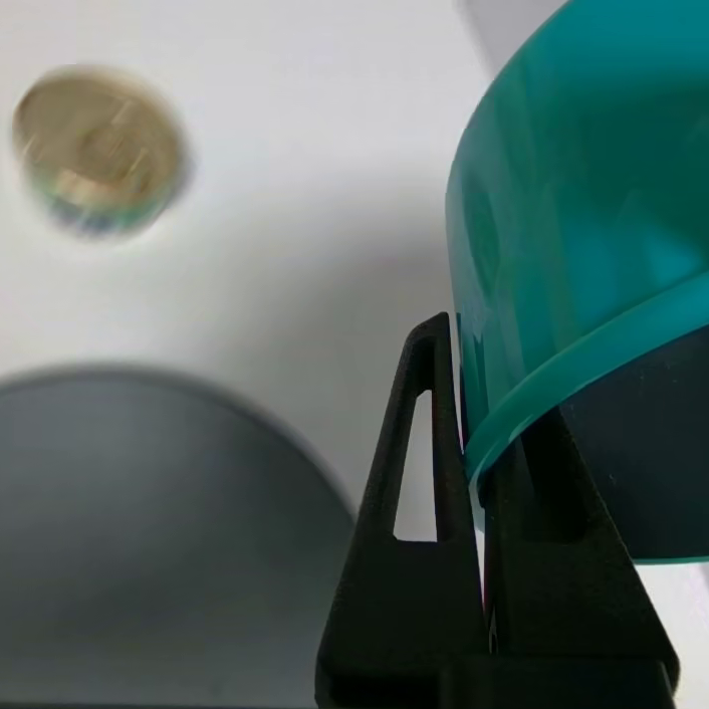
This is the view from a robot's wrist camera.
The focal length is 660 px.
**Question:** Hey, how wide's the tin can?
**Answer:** 7.0 cm.

